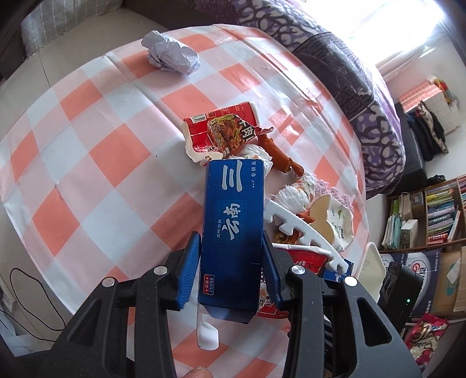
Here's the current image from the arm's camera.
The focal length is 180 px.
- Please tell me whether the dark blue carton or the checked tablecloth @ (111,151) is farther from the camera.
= checked tablecloth
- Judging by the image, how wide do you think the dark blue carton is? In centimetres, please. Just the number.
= 3.6
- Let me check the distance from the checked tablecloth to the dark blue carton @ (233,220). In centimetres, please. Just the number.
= 15.5
